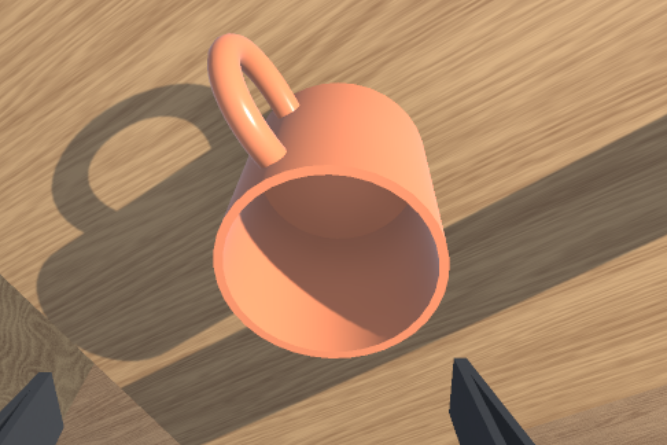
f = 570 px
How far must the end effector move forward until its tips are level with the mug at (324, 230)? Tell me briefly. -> Roughly 13.5 cm ahead of the tips.
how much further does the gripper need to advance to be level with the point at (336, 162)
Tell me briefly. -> I'd say 5.6 cm.
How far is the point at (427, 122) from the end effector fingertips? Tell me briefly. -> Distance is 14.4 cm.
